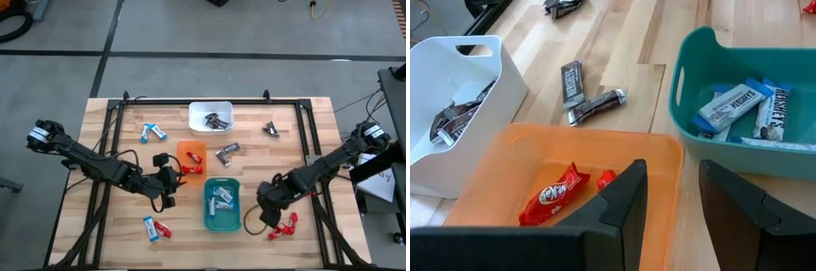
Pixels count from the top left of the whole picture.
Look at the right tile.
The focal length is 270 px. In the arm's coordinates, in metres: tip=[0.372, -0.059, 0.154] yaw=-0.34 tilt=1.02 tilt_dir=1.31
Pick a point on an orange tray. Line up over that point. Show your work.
Orange tray: pixel (580, 163)
Spot straight below the gripper: (685, 257)
Offset right in the image ≈ -0.102 m
Offset up in the image ≈ 0.089 m
Image right, in the arm's axes = (cos(yaw), sin(yaw)) = (cos(-0.34), sin(-0.34)) = (0.943, -0.333)
Image up, in the arm's axes = (-sin(yaw), cos(yaw)) = (0.333, 0.943)
Move = offset right × image right + offset up × image up = -0.102 × (0.943, -0.333) + 0.089 × (0.333, 0.943) = (-0.067, 0.118) m
New position = tip + move = (0.372, -0.059) + (-0.067, 0.118) = (0.305, 0.059) m
Length of the move = √((-0.067)² + 0.118²) = 0.136 m
Lined up before moving (within 0.02 m)? 0.136 ≥ 0.02, so no
